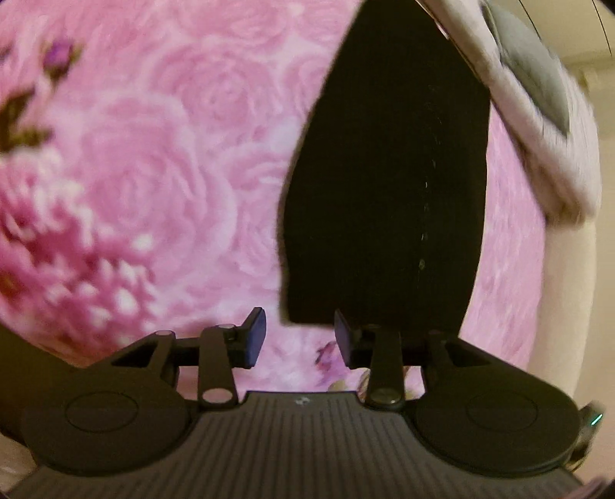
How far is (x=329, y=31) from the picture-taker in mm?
286

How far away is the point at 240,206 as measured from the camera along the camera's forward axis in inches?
8.67

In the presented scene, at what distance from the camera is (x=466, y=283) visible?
437 mm

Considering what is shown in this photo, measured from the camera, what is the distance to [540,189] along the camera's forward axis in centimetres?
80.2

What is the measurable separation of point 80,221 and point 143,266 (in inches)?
2.19

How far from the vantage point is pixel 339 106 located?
0.935 ft

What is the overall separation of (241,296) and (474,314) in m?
0.456

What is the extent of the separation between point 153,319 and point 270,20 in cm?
31.0

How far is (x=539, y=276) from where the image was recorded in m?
0.886

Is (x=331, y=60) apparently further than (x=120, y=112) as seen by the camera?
Yes

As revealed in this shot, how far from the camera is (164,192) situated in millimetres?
185

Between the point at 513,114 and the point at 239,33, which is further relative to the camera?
the point at 513,114

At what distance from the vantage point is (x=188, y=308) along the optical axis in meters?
0.195

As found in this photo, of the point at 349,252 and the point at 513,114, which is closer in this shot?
the point at 349,252

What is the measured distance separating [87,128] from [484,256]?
25.45 inches

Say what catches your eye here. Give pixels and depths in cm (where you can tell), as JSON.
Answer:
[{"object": "pink rose-patterned blanket", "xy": [154, 173], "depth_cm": 18.0}, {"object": "black garment", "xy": [388, 184], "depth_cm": 31.9}, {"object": "pillow", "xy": [535, 70]}]

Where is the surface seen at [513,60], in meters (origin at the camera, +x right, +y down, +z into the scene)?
(0.555, -0.501, 0.475)

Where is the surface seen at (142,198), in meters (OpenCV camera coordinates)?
(-0.110, -0.036, 0.175)
